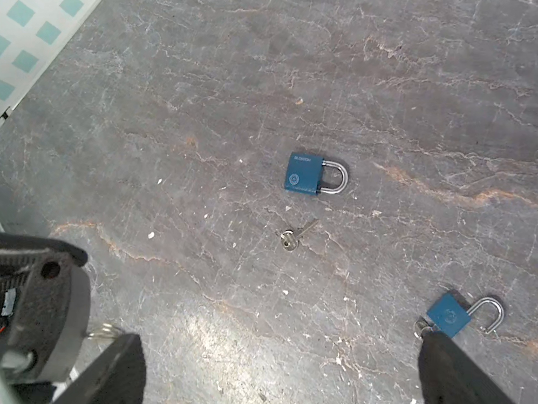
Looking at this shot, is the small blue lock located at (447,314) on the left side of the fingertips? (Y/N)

N

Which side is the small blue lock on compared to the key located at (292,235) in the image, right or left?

Right

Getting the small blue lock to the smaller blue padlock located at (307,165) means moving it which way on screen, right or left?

Left

